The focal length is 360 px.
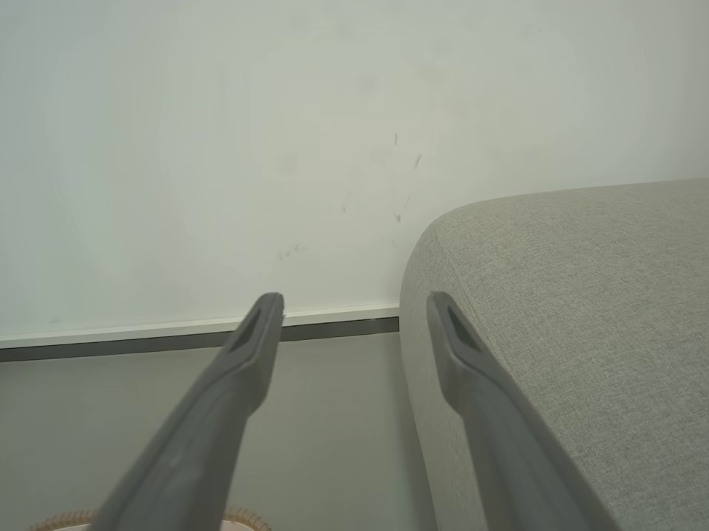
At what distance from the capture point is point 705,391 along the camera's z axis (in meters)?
0.17

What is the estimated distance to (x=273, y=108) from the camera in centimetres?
51.7

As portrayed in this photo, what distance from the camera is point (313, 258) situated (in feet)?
2.08

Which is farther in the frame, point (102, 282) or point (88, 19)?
point (102, 282)

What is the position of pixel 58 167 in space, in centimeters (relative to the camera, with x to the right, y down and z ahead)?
(-44.7, -14.8, 54.9)

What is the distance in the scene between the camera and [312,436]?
0.55m

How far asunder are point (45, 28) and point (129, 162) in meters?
0.18

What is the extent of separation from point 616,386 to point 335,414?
46.3 centimetres

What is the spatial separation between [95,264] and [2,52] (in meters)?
0.32

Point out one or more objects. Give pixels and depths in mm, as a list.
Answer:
- seat [634, 324]: 223 mm

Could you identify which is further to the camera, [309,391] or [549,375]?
[309,391]

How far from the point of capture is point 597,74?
0.49 metres

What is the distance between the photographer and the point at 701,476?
145 millimetres

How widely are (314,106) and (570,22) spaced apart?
0.35m

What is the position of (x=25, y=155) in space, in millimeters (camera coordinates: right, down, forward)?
(-492, -165, 539)

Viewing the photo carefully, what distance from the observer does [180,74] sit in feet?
1.62

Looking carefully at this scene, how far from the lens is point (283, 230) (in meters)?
0.61

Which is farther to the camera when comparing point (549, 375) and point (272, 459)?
point (272, 459)
